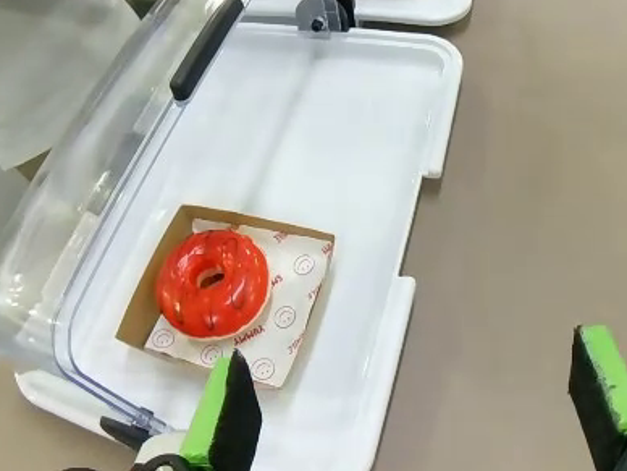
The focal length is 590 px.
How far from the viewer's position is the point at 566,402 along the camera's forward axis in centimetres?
41.0

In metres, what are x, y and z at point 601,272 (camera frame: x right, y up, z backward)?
(0.246, -0.035, -0.462)

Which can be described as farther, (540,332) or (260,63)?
(260,63)

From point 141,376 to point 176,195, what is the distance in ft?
0.58

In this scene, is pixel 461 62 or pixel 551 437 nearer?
pixel 551 437

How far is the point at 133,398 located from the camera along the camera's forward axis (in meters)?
0.41

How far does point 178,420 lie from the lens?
40.2cm

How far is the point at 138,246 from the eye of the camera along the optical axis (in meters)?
0.50

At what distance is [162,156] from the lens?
0.56 meters

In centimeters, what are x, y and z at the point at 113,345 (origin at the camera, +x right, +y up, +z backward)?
(-15.8, -8.8, -44.4)

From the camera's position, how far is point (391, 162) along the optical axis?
52.8 centimetres

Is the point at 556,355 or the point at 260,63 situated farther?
the point at 260,63

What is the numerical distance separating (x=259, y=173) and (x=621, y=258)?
0.33 m

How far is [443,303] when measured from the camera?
465mm

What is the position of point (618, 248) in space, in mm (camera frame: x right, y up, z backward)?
(267, -15, -470)

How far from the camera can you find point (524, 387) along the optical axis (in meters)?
0.42

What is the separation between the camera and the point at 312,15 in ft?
1.95

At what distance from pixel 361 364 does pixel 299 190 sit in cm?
17.4

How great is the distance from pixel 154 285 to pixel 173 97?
0.578 feet

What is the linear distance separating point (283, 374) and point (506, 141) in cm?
31.7

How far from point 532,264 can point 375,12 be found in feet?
1.12
